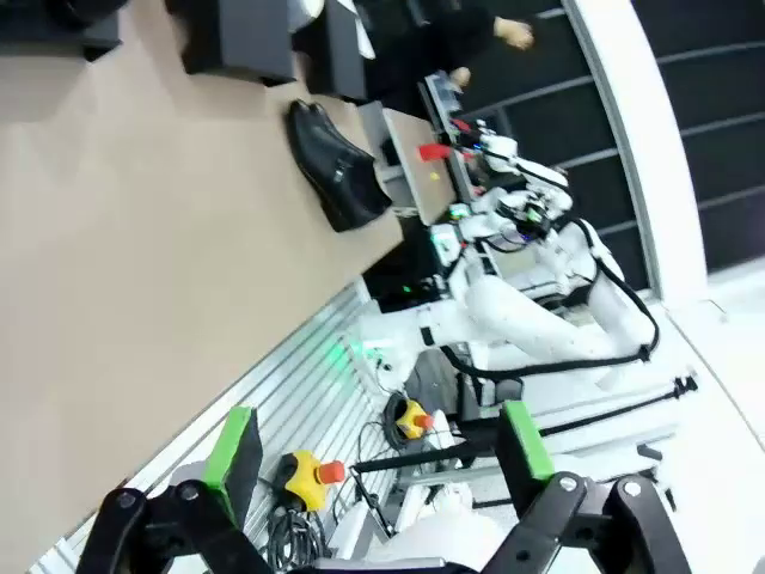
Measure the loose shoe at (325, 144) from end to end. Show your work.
Physical span ≈ 26.6 cm
Endpoints: (300, 99), (369, 223)
Span in pixels = √((369 − 300)² + (223 − 99)²) = 142 px
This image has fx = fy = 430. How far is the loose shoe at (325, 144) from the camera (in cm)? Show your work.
Depth = focal length × physical span ÷ span in pixels = 430 × 26.6 ÷ 142 = 80.5 cm
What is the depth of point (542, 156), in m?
3.990
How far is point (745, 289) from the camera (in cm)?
310.6
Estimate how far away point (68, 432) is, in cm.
26.5
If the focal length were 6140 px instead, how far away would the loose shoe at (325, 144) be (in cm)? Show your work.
Depth = focal length × physical span ÷ span in pixels = 6140 × 26.6 ÷ 142 = 1150.2 cm
